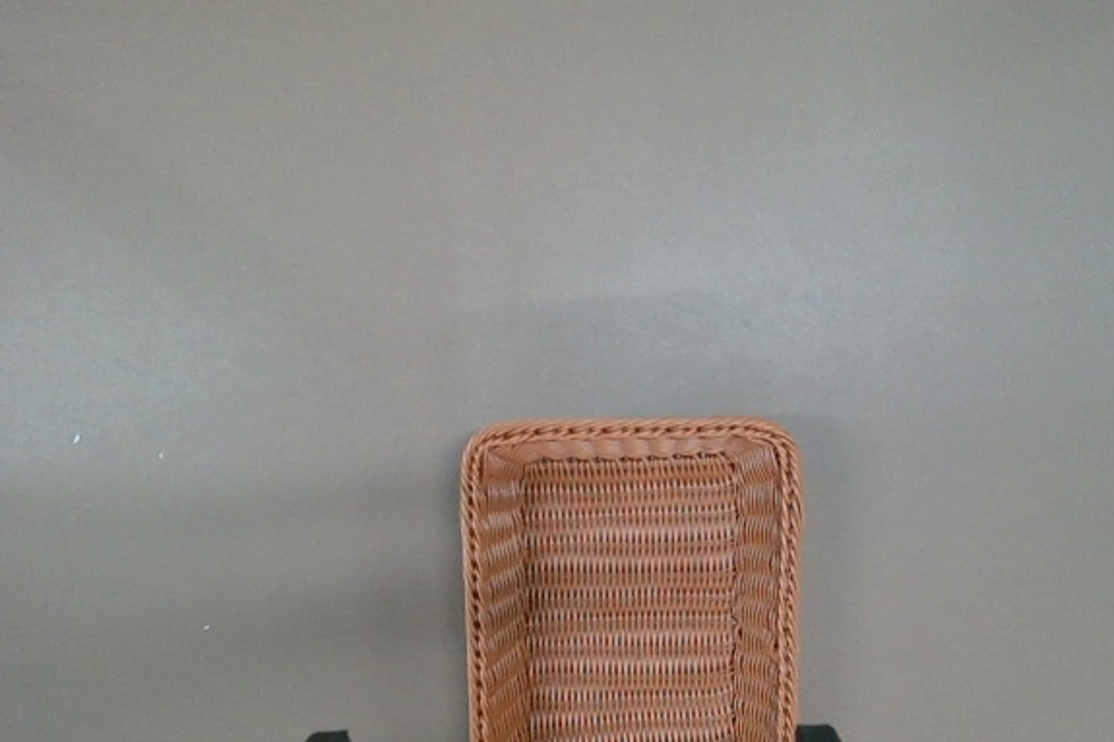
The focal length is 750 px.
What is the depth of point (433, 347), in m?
0.583
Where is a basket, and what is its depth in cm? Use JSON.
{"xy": [634, 543], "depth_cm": 59.8}
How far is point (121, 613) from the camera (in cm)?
61.0
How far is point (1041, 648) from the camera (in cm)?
61.2
